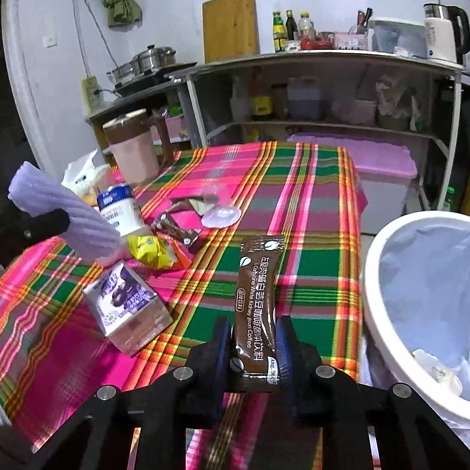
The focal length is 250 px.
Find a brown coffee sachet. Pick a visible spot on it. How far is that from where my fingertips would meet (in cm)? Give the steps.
Where the fingertips would meet: at (252, 331), depth: about 12.9 cm
Brown coffee sachet: at (258, 306), depth: about 12.8 cm
Forward = object depth - fingertip depth = 12.8 - 12.9 = -0.1 cm
Right of the fingertips: about 0.3 cm
Down from the fingertips: about -1.4 cm
Total distance = sqrt(forward^2 + right^2 + down^2) = sqrt((-0.1)^2 + 0.3^2 + (-1.4)^2) = 1.4 cm
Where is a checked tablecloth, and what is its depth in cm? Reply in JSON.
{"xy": [306, 273], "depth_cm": 21.8}
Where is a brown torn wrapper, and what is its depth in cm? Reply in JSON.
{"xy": [174, 227], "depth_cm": 27.6}
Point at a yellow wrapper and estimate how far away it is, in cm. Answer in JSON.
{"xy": [152, 250], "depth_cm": 22.8}
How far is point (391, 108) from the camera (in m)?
0.822
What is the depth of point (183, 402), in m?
0.068
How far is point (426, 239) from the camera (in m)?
0.250
